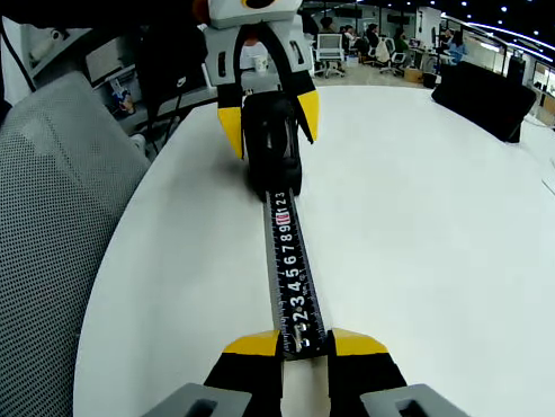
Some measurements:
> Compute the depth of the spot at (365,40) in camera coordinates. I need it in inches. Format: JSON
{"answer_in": 153.4}
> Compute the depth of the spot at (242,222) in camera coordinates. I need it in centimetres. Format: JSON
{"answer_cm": 19.8}
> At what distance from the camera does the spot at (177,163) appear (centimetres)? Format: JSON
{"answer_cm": 30.3}
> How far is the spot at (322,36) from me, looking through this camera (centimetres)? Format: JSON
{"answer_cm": 315.6}
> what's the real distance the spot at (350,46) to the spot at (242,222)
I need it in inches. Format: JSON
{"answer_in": 214.4}
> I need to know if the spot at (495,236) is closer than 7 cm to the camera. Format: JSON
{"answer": false}
